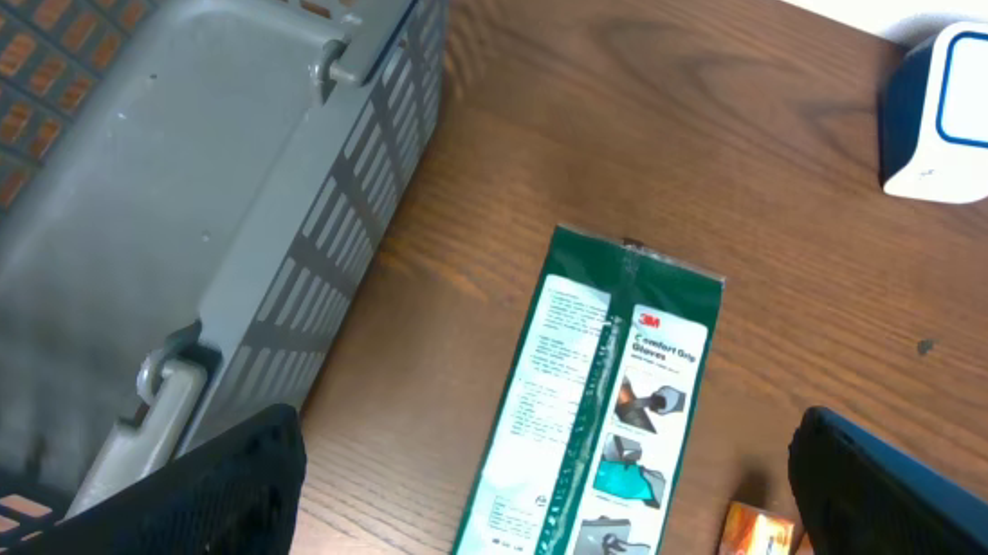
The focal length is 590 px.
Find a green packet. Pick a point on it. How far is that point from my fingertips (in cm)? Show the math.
Where the fingertips would meet: pixel (537, 438), depth ~ 9.5 cm
Green packet: pixel (577, 476), depth ~ 40.4 cm
Ahead = object depth - fingertip depth = 40.4 - 9.5 = 30.9 cm
Right of the fingertips ~ 2.5 cm
Down from the fingertips ~ 13.6 cm
Total distance = sqrt(ahead**2 + right**2 + down**2) = sqrt(30.9**2 + 2.5**2 + 13.6**2) = 33.9 cm
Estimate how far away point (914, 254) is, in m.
0.483
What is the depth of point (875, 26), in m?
0.527
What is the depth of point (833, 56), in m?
0.525
